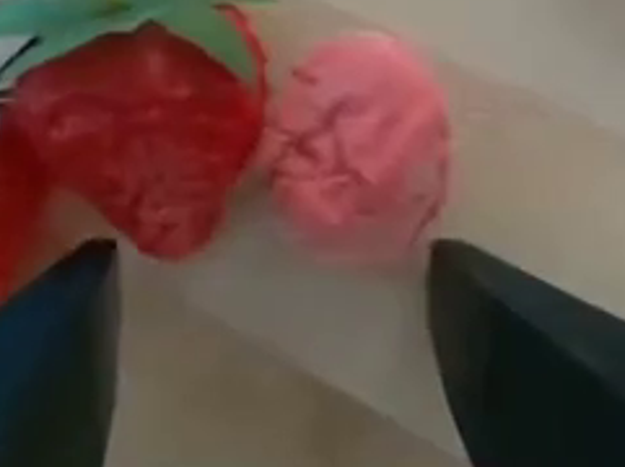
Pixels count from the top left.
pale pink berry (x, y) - [359, 149]
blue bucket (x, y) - blue bucket not visible
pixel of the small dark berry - not found
